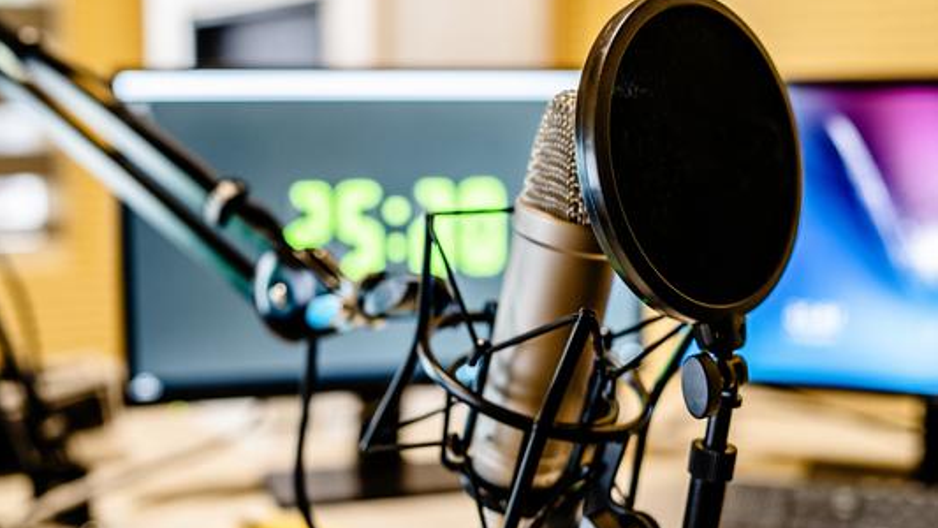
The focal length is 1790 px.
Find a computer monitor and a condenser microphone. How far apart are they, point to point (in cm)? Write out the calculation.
Computer monitor: at (322, 201), depth ≈ 163.4 cm
Condenser microphone: at (541, 300), depth ≈ 82.2 cm
Difference across the image ≈ 14.6 cm
Depth difference = 163.4 − 82.2 = 81.2 cm
Straight-line distance = √(difference across the image² + depth difference²) = √(14.6² + 81.2²) = 82.5 cm
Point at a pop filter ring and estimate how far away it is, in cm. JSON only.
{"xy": [604, 157], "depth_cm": 71.9}
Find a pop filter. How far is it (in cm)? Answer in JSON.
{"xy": [688, 157], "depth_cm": 74.7}
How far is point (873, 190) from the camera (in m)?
1.567
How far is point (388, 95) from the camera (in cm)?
164.5
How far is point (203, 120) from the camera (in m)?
1.591
